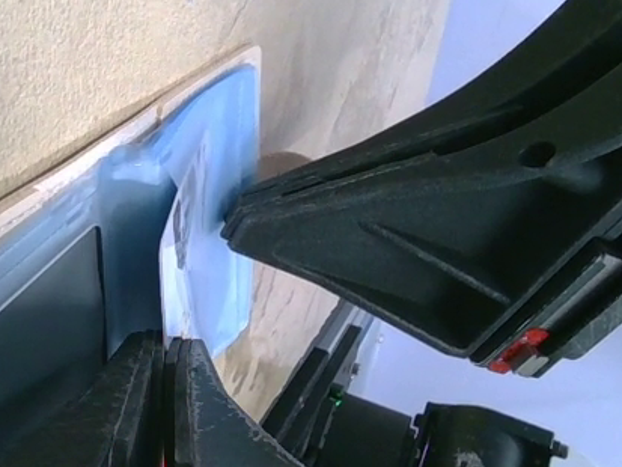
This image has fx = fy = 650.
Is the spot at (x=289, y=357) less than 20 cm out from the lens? Nope.
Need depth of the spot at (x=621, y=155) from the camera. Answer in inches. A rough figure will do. Roughly 7 in.
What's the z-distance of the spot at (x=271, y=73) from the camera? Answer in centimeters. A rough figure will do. Around 21 cm.
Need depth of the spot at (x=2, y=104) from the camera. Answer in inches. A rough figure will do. 4 in or so.
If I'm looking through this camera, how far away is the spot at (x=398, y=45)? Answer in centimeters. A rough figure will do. It's roughly 42 cm from the lens.
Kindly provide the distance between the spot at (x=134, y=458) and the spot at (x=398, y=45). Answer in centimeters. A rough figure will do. Roughly 37 cm in a straight line.
